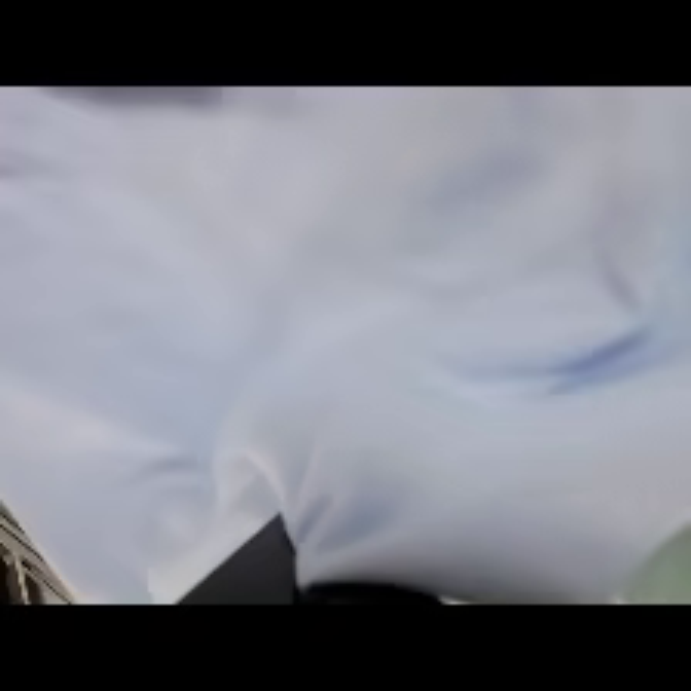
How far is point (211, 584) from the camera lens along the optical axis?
13.8cm
